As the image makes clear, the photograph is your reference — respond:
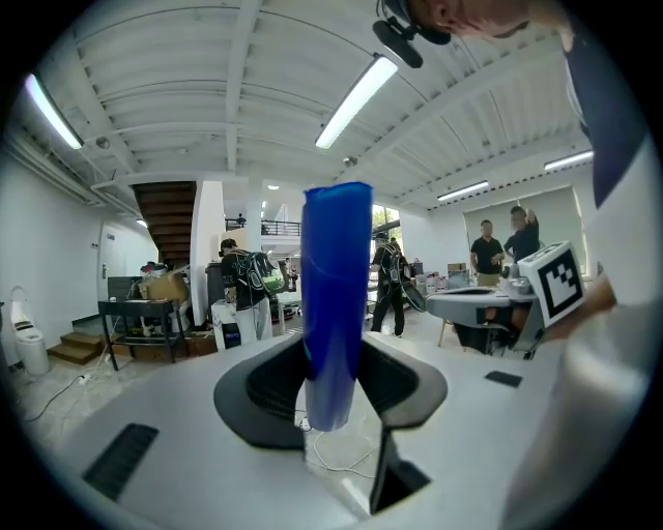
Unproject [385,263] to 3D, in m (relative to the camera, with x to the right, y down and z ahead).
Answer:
(0.800, 0.059, 2.148)

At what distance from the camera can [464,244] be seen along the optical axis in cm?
381.1

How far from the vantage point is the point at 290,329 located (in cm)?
224.3

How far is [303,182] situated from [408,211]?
3122 millimetres

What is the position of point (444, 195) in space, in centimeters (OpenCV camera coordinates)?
(270.1, -150.7, 303.2)

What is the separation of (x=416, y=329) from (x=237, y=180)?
3866 millimetres

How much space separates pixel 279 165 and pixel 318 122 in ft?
3.50

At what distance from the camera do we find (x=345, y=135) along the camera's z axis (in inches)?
70.37

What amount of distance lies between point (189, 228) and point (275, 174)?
2297 millimetres

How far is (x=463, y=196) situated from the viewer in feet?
11.46

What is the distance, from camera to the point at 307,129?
5.422 ft

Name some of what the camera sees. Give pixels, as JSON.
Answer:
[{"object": "blue bottle", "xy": [337, 300]}]

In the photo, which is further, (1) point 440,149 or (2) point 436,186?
(2) point 436,186

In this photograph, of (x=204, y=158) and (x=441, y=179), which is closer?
(x=204, y=158)

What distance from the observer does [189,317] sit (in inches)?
75.33

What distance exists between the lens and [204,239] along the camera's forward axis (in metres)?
2.34

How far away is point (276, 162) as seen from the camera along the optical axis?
224.7 centimetres

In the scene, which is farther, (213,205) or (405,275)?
(213,205)
